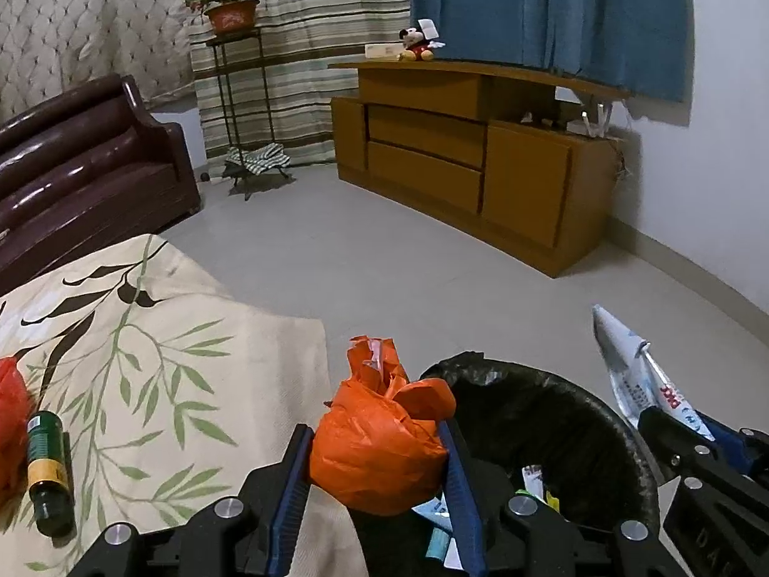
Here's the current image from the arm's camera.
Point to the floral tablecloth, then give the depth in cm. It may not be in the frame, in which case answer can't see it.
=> (151,357), 19.9 centimetres
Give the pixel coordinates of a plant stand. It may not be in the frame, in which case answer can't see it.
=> (238,101)
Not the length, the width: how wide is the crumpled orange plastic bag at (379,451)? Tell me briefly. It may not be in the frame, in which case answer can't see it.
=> 3.4 centimetres or so.
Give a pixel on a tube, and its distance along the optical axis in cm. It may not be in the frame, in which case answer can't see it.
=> (629,370), 14.9 centimetres
